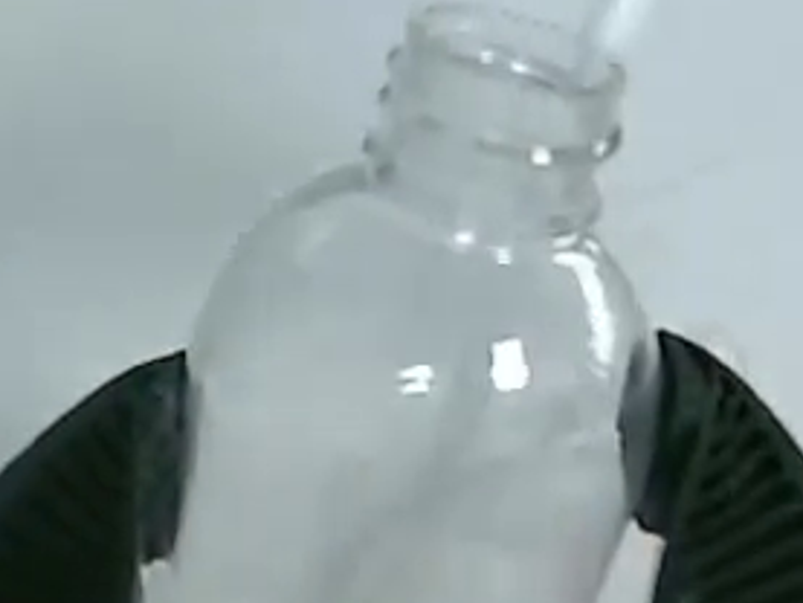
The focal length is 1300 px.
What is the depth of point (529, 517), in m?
0.13
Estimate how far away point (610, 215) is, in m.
0.39
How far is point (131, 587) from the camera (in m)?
0.10
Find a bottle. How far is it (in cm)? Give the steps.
Location: (421, 352)
Edge pixels: (199, 419), (622, 488)
Apparent size = √((622 − 199)² + (488 − 419)²) = 429 px
True size ≈ 4.1 cm
Depth = focal length × true size ÷ apparent size = 1300 × 4.1 ÷ 429 = 12.4 cm
